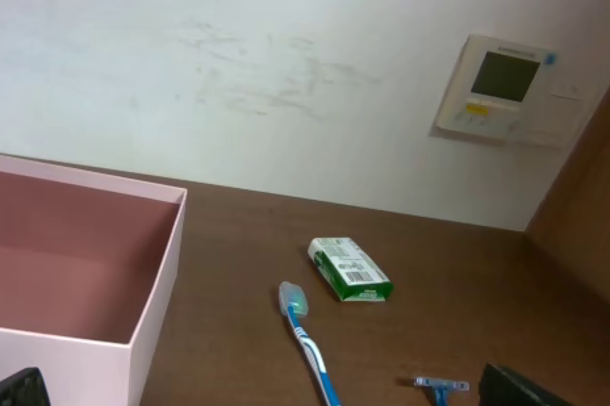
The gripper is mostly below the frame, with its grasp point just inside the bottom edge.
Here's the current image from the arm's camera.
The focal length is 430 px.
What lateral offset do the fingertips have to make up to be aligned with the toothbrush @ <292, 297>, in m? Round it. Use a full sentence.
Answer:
To line the gripper up with the toothbrush @ <292, 297>, it needs to move 0.04 meters right.
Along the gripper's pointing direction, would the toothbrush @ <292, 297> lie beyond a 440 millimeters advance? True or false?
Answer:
False.
